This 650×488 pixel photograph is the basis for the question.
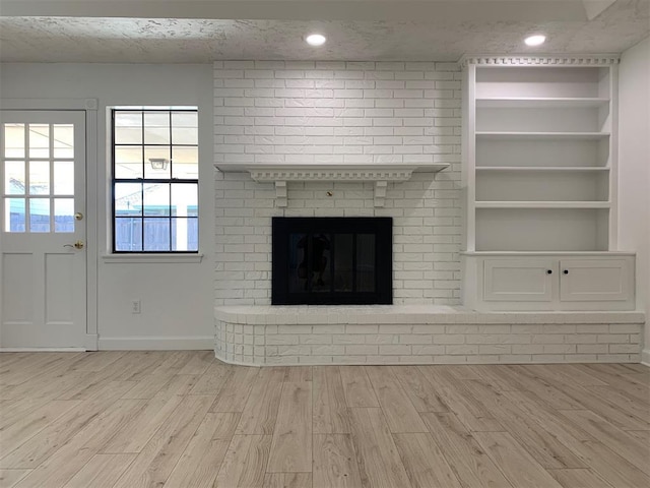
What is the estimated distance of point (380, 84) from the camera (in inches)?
148

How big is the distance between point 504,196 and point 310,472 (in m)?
2.97

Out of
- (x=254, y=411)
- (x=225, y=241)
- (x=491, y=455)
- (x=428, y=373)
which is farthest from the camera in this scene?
(x=225, y=241)

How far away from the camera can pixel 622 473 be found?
1.79m

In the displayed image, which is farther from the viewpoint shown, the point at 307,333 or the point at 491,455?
the point at 307,333

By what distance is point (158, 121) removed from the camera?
3.89 meters

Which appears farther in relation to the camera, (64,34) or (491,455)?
(64,34)

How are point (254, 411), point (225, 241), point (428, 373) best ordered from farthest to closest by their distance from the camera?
point (225, 241)
point (428, 373)
point (254, 411)

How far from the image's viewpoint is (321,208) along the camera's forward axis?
12.4ft

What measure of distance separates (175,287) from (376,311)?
1.81 meters

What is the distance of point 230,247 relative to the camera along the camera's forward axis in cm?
376

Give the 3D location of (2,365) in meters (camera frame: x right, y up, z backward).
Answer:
(-2.57, -0.97, -3.36)

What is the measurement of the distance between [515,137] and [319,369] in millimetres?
2609

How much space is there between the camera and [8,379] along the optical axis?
9.90 feet

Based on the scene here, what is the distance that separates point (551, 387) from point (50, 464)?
290 centimetres

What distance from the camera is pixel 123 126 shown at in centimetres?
389

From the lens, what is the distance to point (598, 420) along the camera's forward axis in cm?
230

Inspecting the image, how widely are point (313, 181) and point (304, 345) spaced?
1.41 meters

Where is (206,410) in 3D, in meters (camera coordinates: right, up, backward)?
(-0.69, -0.97, -2.47)

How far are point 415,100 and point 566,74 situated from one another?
1.36 meters

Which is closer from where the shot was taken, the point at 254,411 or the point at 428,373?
the point at 254,411

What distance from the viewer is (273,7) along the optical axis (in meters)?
2.96

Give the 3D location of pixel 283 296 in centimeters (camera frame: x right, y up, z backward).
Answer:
(-37, -46, -375)
